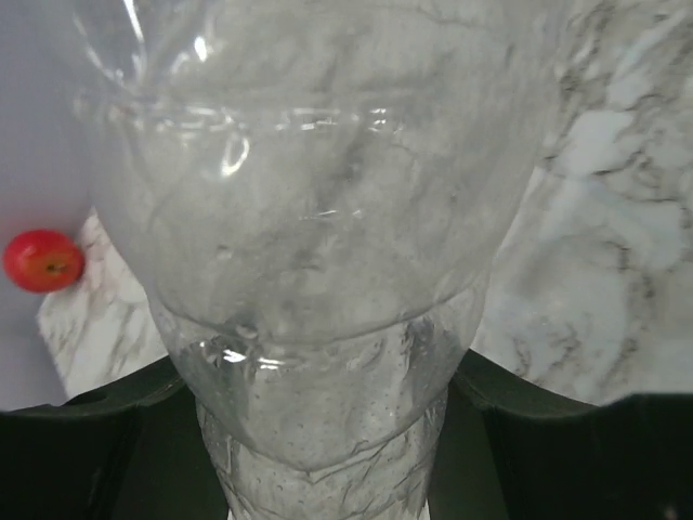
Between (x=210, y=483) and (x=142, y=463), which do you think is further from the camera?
(x=210, y=483)

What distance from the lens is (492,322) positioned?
0.873 ft

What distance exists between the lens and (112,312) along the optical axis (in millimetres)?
485

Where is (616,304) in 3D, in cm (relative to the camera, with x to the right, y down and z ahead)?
(14.8, 2.2, 23.3)

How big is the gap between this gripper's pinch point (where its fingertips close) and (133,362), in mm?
388

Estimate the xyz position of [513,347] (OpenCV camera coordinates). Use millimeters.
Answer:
(100, 50, 258)

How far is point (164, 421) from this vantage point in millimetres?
75

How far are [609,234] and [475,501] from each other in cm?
21.6

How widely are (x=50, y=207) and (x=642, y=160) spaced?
607 millimetres

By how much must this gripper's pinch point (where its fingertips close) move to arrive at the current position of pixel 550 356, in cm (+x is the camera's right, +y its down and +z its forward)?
(12.4, 3.5, 9.7)

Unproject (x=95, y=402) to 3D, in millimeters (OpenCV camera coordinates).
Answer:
(-43, 23, 72)

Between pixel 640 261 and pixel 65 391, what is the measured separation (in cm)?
61.0

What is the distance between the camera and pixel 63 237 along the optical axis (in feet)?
1.75

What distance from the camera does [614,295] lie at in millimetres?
233

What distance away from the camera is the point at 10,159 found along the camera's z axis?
1.514 feet

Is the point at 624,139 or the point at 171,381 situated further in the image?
the point at 624,139

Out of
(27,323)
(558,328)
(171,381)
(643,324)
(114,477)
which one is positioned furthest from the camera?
(27,323)

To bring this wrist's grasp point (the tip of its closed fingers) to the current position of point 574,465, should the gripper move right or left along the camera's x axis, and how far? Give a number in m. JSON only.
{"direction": "right", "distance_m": 0.030}

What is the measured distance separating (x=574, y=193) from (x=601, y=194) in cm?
1.4

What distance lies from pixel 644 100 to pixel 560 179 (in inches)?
2.34

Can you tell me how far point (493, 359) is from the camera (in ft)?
0.86

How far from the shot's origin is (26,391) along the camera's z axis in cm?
54.8

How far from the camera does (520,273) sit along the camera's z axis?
261 mm

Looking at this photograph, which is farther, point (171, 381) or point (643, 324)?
point (643, 324)

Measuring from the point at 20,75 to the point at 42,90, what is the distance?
23 mm

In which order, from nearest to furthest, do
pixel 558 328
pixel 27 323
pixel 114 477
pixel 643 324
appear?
pixel 114 477
pixel 643 324
pixel 558 328
pixel 27 323

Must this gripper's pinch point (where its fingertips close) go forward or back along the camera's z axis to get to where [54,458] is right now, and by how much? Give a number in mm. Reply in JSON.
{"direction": "back", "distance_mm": 98}
